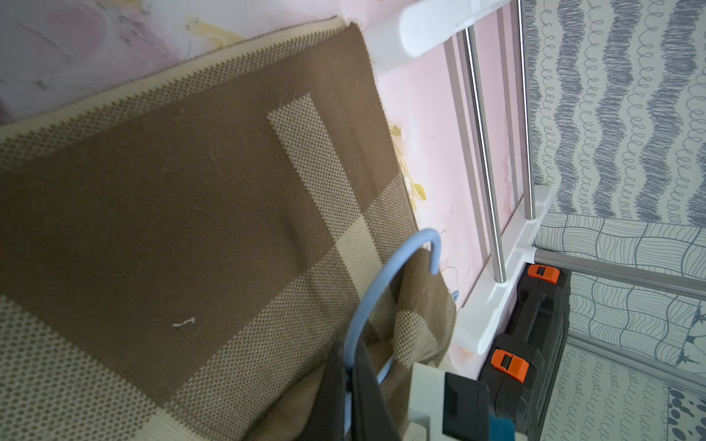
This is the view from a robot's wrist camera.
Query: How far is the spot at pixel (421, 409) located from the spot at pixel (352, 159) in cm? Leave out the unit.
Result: 15.4
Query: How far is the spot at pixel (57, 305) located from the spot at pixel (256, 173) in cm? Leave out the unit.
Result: 8.7
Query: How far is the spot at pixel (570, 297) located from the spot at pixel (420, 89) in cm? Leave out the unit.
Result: 71.6
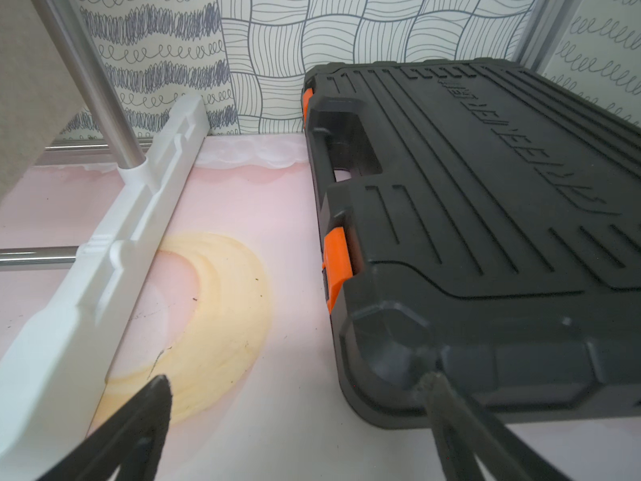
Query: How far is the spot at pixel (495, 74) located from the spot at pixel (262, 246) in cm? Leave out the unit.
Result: 34.9
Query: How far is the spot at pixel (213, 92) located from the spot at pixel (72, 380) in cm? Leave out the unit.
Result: 36.0
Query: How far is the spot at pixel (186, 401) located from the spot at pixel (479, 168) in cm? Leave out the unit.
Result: 24.9
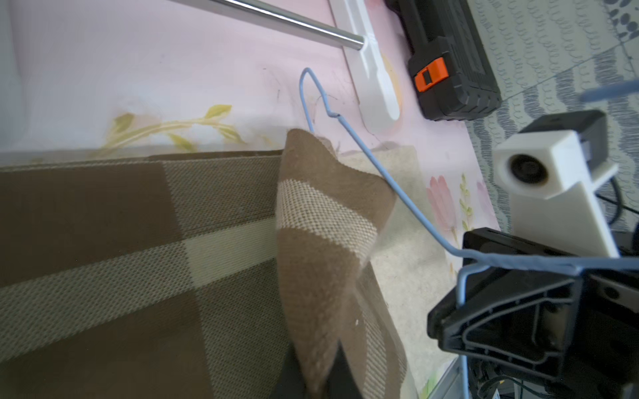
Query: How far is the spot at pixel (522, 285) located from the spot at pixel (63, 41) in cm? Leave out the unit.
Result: 34.5
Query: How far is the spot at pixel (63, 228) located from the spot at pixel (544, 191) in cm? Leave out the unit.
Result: 27.3
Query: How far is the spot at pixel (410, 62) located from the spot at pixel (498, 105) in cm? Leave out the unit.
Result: 27.4
